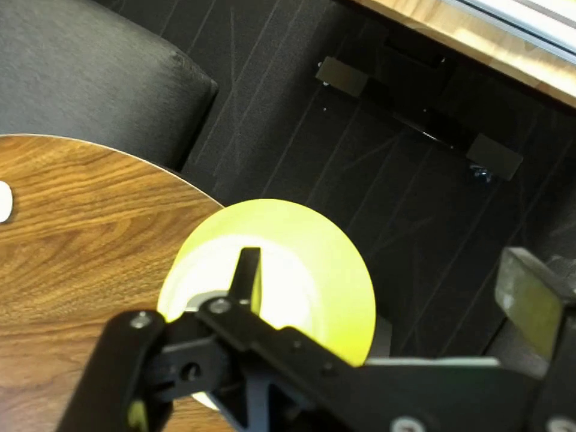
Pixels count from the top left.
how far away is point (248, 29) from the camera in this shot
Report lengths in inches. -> 58.2 inches.
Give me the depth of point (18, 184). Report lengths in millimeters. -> 426 millimeters.
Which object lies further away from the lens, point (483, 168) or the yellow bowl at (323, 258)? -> Point (483, 168).
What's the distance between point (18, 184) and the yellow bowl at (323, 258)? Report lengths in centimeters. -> 31.3 centimeters.
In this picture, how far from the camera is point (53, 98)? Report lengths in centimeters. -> 119.8 centimeters.
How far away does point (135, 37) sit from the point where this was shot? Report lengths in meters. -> 1.196 meters.
